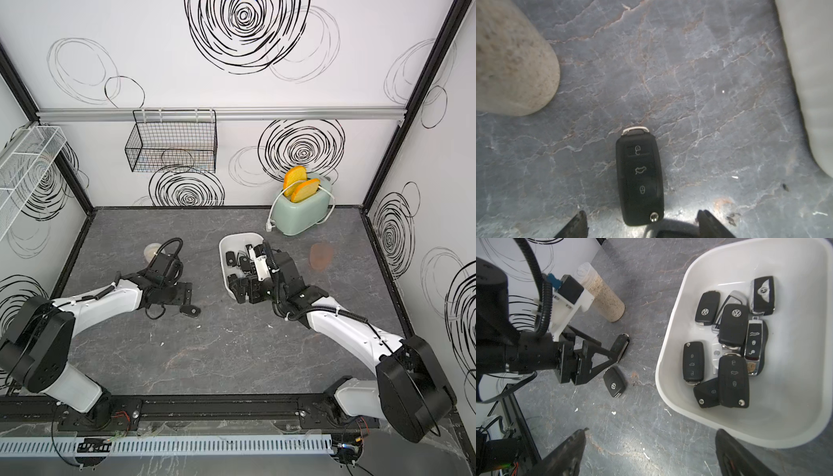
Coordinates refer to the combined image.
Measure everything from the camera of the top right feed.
Seen from the wrist camera, the sandy tumbler at pixel (484, 57) sits off the gripper axis vertically, at 8.7 centimeters up.
Relative to the jaws, the side-to-side position of the sandy tumbler at pixel (484, 57) is 6.3 centimeters left.
